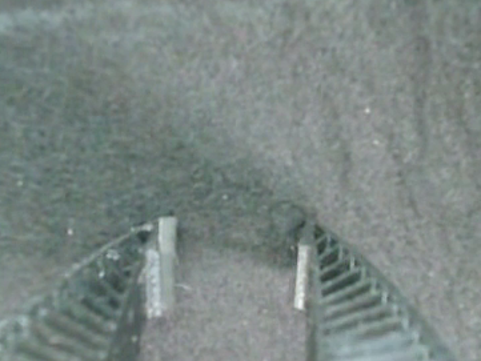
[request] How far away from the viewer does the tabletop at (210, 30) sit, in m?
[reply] 0.16 metres
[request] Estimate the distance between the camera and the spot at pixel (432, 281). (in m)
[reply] 0.17 metres
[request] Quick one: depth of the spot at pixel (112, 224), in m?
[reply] 0.17 metres
